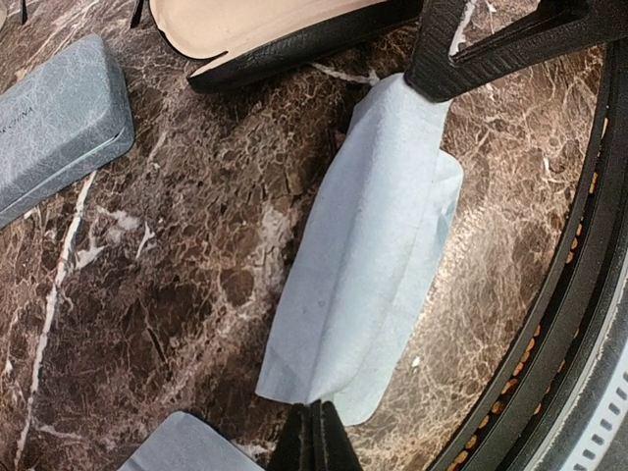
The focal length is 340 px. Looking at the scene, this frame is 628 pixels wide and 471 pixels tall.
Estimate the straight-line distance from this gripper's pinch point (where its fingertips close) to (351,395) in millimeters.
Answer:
51

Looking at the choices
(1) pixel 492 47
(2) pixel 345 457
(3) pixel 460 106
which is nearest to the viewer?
(2) pixel 345 457

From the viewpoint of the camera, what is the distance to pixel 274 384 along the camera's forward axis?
0.133m

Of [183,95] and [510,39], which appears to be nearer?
[510,39]

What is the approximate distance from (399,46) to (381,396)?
0.604 feet

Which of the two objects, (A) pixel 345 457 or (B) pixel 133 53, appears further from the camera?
(B) pixel 133 53

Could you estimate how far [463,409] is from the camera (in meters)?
0.137

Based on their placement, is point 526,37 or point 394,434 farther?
point 394,434

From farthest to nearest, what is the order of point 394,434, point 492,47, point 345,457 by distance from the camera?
point 394,434
point 492,47
point 345,457

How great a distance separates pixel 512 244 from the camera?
15.0cm

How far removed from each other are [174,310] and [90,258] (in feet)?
0.178

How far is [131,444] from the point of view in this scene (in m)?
0.134

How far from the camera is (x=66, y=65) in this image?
0.128 m

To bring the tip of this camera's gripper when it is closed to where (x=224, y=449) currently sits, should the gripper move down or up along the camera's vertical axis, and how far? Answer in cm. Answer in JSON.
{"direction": "down", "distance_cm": 4.6}

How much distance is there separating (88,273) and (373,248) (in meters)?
0.139

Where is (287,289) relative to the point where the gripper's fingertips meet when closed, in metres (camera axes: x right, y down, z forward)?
(-0.010, -0.032, 0.045)

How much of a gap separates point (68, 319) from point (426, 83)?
0.637 ft

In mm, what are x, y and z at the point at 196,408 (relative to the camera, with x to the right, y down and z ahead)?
(-51, 80, 138)

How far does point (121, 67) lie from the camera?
6.51 inches

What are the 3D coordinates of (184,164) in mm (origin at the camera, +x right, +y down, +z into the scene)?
(-59, -35, 155)

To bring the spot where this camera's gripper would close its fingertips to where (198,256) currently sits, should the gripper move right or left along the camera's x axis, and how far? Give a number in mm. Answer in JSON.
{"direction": "left", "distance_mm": 51}

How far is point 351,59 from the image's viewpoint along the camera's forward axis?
16.5 cm

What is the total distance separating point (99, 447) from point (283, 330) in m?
0.126

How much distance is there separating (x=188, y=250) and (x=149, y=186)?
39 mm

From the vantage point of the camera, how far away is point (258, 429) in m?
0.136

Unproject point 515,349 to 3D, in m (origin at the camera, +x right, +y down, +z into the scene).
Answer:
(0.107, 0.057, 0.142)

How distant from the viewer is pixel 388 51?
166mm
